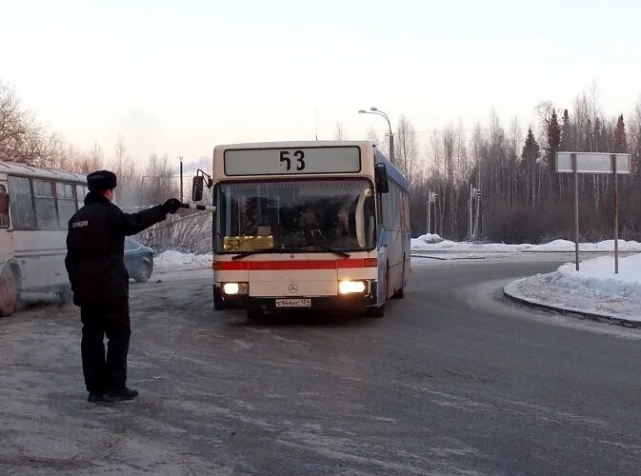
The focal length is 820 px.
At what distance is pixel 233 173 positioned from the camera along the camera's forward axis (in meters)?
12.9

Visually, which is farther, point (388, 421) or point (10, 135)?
point (10, 135)

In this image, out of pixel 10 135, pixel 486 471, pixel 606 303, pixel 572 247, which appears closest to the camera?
pixel 486 471

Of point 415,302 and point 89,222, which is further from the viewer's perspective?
point 415,302

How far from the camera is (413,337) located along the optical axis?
12039 mm

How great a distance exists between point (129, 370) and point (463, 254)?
40.2 metres

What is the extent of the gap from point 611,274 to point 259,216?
9057 mm

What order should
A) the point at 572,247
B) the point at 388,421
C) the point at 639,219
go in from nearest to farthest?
the point at 388,421 < the point at 572,247 < the point at 639,219

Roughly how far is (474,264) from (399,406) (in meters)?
30.2

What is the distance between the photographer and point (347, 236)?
12.8 metres

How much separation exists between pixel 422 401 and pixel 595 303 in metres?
9.30

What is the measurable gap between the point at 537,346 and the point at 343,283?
10.2ft

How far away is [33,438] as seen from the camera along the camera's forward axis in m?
6.11

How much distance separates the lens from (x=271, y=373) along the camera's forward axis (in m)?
8.93

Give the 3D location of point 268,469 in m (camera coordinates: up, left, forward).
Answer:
(-1.50, 0.34, 5.28)

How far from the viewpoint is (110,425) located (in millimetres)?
6492

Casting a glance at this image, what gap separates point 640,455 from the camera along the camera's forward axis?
18.5 ft

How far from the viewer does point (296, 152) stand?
13.0m

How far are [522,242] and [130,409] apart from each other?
66268mm

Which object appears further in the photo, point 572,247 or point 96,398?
point 572,247

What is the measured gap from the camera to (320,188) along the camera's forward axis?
12906mm

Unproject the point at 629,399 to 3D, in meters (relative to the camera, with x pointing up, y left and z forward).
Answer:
(-1.49, -2.85, 7.55)

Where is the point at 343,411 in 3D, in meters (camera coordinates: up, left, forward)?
(-1.49, -0.20, 6.99)
